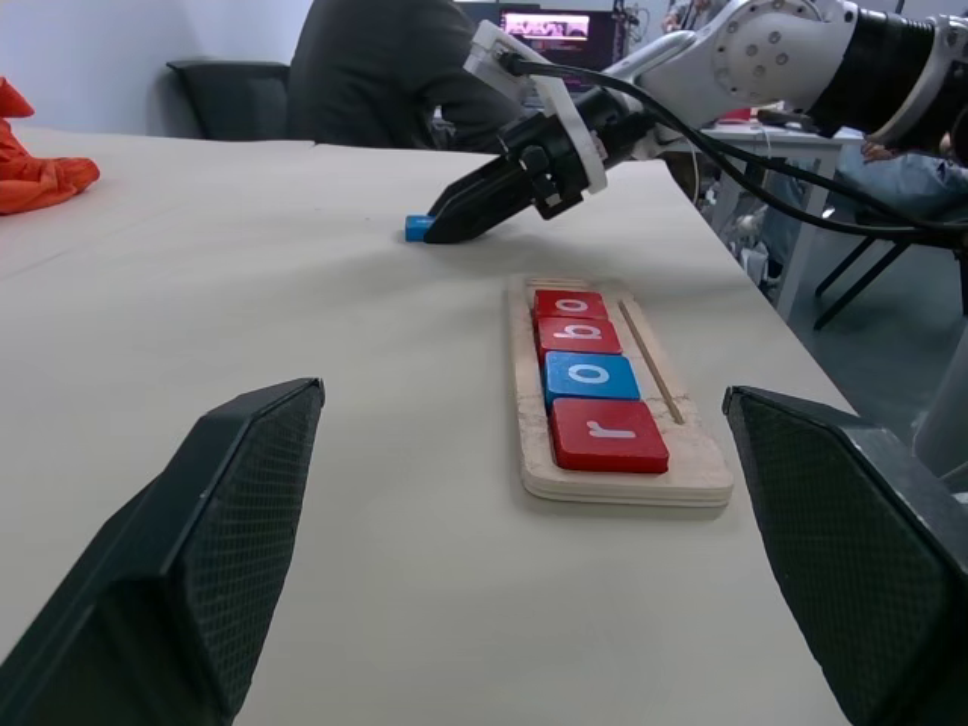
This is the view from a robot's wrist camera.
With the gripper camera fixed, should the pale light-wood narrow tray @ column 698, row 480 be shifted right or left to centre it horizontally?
left

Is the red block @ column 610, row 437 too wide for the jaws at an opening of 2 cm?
yes

